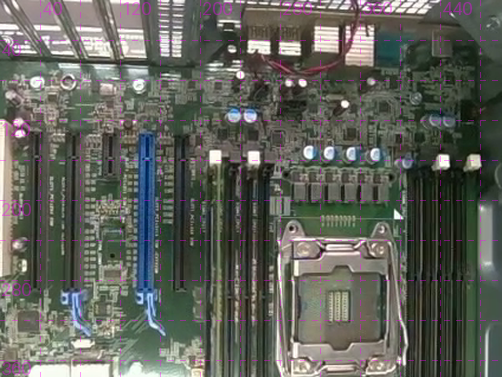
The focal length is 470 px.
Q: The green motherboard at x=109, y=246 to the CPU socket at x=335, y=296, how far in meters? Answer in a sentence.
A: Going straight from the green motherboard at x=109, y=246 to the CPU socket at x=335, y=296 covers 0.138 m.
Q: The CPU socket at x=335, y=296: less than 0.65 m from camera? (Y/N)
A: Y
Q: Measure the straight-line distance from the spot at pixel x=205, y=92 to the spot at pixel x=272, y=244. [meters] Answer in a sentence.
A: Taking depth into account, the spot at pixel x=205, y=92 and the spot at pixel x=272, y=244 are 0.100 m apart.
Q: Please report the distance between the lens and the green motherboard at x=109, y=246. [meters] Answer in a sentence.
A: The green motherboard at x=109, y=246 sits 0.265 m from the camera.
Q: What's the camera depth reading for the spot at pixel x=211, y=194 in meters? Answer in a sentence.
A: The camera sees the spot at pixel x=211, y=194 at a depth of 0.277 m.
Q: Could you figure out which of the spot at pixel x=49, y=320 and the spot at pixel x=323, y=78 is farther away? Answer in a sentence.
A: Depth comparison of the spot at pixel x=49, y=320 and the spot at pixel x=323, y=78: the farther is the spot at pixel x=323, y=78.
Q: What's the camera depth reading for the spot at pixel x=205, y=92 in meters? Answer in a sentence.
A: The spot at pixel x=205, y=92 appears at a camera distance of 0.284 m.
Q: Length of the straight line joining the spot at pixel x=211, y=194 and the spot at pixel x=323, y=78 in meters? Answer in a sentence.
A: Taking depth into account, the spot at pixel x=211, y=194 and the spot at pixel x=323, y=78 are 0.100 m apart.
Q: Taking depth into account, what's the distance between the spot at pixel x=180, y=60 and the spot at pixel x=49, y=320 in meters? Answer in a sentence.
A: The distance of the spot at pixel x=180, y=60 from the spot at pixel x=49, y=320 is about 0.169 m.
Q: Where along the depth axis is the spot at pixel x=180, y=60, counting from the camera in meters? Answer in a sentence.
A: Relative to the camera, the spot at pixel x=180, y=60 sits at a depth of 0.275 m.
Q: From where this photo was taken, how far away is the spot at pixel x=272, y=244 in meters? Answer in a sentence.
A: The spot at pixel x=272, y=244 lies at roughly 0.281 m from the camera.
